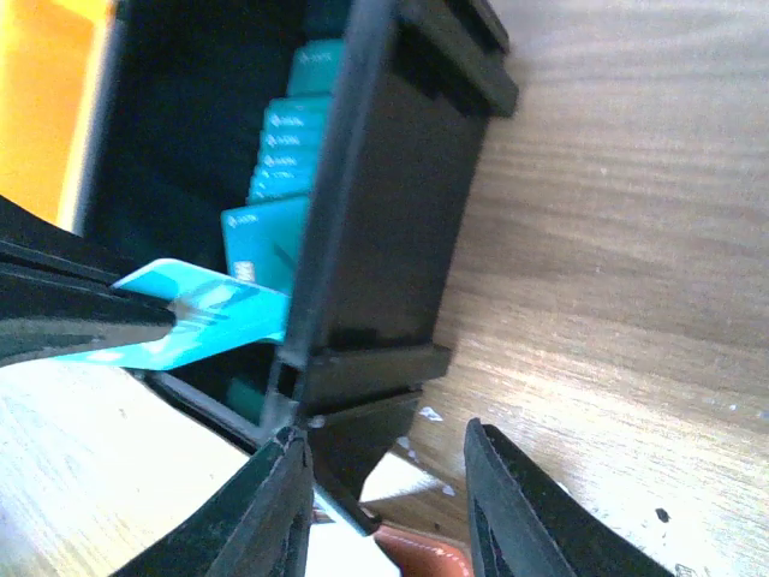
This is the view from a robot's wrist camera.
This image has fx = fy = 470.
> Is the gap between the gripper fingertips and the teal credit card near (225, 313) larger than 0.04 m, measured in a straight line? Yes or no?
yes
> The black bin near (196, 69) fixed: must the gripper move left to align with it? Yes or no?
yes
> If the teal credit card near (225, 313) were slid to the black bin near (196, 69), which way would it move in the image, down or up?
up
